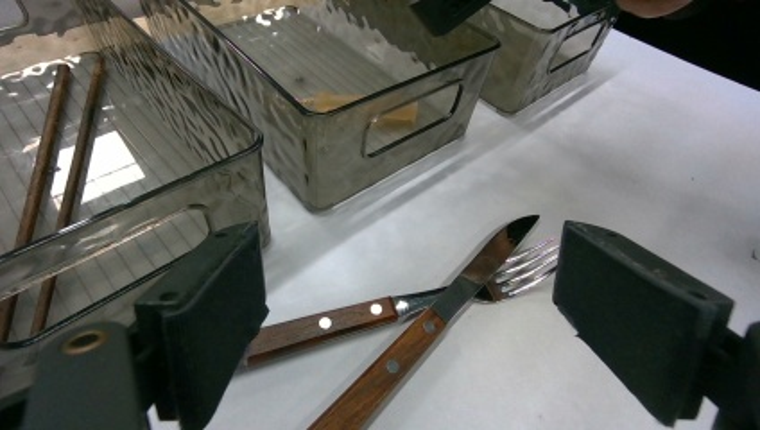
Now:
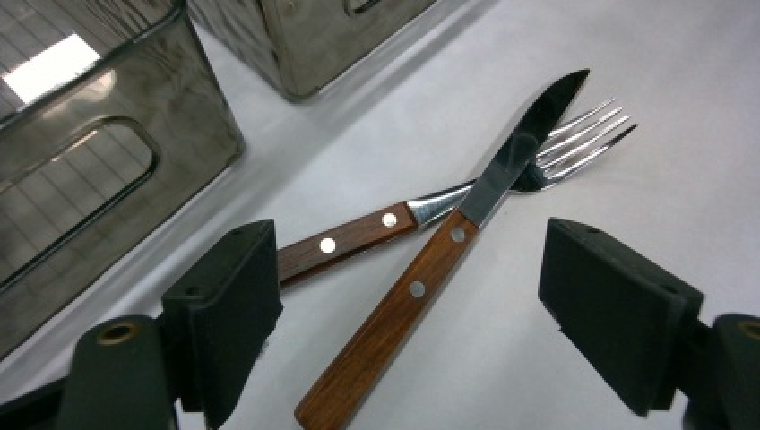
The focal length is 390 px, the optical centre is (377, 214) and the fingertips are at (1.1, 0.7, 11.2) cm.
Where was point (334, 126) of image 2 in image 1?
[341, 233]
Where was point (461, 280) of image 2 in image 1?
[429, 366]
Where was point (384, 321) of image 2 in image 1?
[363, 389]
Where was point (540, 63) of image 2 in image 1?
[503, 207]
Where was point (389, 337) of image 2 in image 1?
[365, 403]
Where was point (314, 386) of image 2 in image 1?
out of view
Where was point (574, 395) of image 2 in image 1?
out of view
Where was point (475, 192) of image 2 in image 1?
[446, 296]
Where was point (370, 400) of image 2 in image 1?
out of view
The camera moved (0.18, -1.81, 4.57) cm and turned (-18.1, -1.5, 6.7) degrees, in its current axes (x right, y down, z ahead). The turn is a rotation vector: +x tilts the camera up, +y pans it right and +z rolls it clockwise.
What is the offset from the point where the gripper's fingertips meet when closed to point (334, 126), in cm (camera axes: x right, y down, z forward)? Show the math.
Match in image 1: (341, 233)
Lens distortion: small, but the parallax is too slight for a reliable depth
Depth ≈ 18.4 cm
Right of the camera = (x − centre x) × depth ÷ focal length = (334 − 377) × 18.4 ÷ 390 = -2.0 cm
Down from the camera = (y − centre y) × depth ÷ focal length = (126 − 214) × 18.4 ÷ 390 = -4.2 cm
Offset = (right, down, depth) − fingertips = (-2.0, -4.2, 18.4) − (1.1, 0.7, 11.2) = (-3.1, -4.9, 7.2) cm
Between the fingers? no
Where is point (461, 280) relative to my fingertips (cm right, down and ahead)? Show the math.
Match in image 1: (429, 366)
Lens distortion: small
Without the rotation = (429, 366) rotated by (18.1, 1.5, -6.7) degrees = (445, 229)
Parallax in y = 229 − 280 = -51 px
Pixels from centre = 229 − 214 = 15 px
Depth = (focal length × move down − pixels from centre × move ahead) ÷ parallax = (390 × (-1.81) − 15 × 4.57) ÷ (-51) = (-705.9 − 68.55) ÷ (-51) = -774.45 ÷ (-51) = 15.2 cm
Right of the camera = (x − centre x) × depth ÷ focal length = (461 − 377) × 15.2 ÷ 390 = 3.3 cm
Down from the camera = (y − centre y) × depth ÷ focal length = (280 − 214) × 15.2 ÷ 390 = 2.6 cm
Offset = (right, down, depth) − fingertips = (3.3, 2.6, 15.2) − (1.1, 0.7, 11.2) = (2.2, 1.9, 4.0) cm
Between the fingers? no
